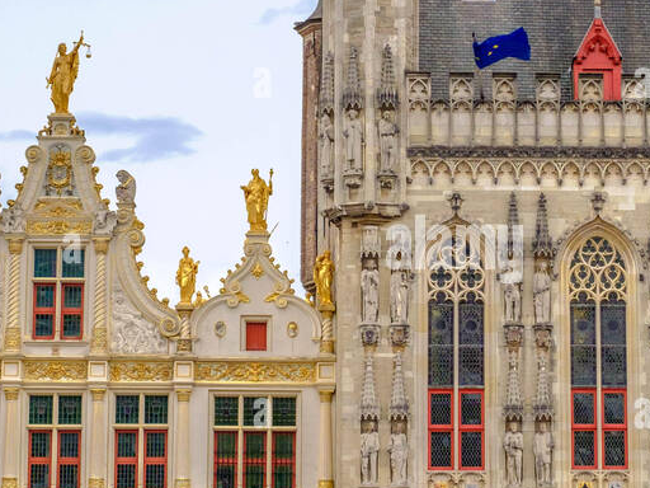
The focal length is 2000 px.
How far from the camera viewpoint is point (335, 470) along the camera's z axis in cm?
4668

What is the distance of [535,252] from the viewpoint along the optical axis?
46.8 metres

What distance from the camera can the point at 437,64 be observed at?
49437 millimetres

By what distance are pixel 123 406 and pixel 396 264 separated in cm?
723

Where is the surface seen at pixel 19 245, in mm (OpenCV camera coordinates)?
(-7196, 54, 47747)

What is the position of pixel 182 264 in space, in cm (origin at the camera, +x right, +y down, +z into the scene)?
(-338, 50, 4777)

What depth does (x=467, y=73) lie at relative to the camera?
48.7m

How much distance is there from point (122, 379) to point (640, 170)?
13.3m

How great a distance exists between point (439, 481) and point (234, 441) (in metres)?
4.94

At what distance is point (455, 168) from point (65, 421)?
1095 centimetres

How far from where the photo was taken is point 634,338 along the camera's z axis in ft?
153

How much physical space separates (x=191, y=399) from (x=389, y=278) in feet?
17.9

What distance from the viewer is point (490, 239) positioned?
47.2 meters

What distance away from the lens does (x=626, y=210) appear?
47403 mm

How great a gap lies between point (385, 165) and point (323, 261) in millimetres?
2732

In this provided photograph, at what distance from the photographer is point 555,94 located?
47.9 m

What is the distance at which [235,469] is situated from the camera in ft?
154

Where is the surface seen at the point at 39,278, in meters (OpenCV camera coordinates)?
(-6.72, 0.83, 47.69)
